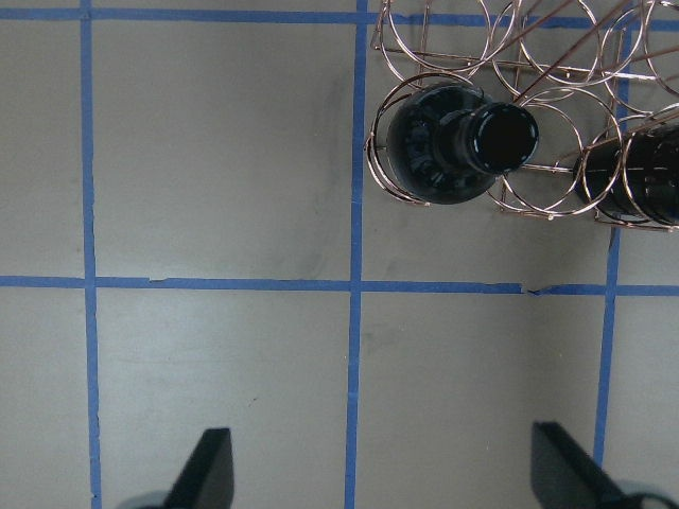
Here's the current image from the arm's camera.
Please compare the spot at (313,441) and the spot at (431,133) and say which is nearer to the camera.
the spot at (431,133)
how far is it the spot at (9,124) to the spot at (187,478)
0.447 meters
Is it the case that the spot at (187,478) lies farther from the camera than the spot at (310,86)? Return a boolean.
false
How far into the scene is the spot at (272,123), counting from the camera?
0.437 meters
depth of the spot at (9,124)
0.435 meters
